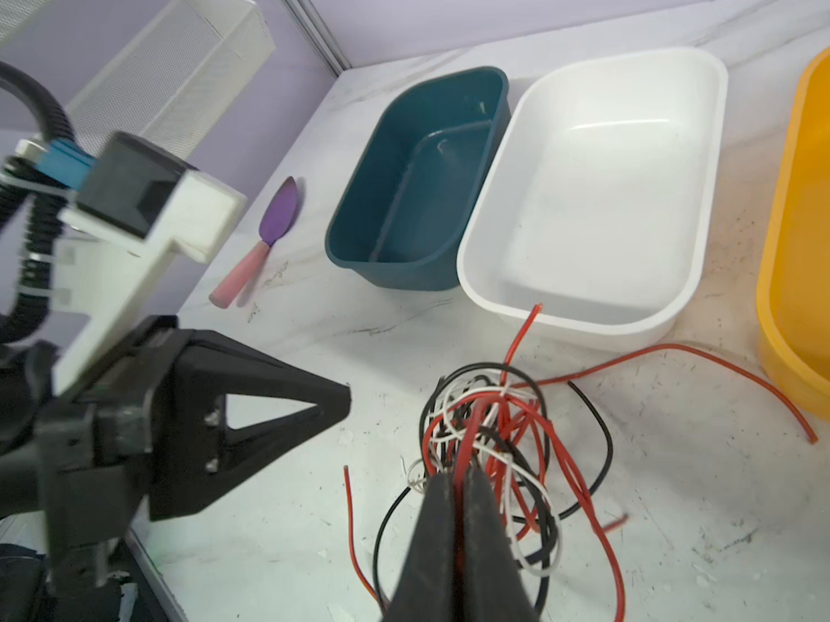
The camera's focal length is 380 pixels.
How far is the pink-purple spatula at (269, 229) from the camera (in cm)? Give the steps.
True size ≈ 19.3 cm
Edges: (220, 307), (297, 187)
Apparent size = sqrt((297 - 220)^2 + (307 - 187)^2) = 143 px
Distance from the camera = focal length * true size / apparent size = 380 * 19.3 / 143 = 51.3 cm
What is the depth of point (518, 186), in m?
0.36
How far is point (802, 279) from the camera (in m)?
0.24
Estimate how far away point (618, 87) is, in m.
0.34
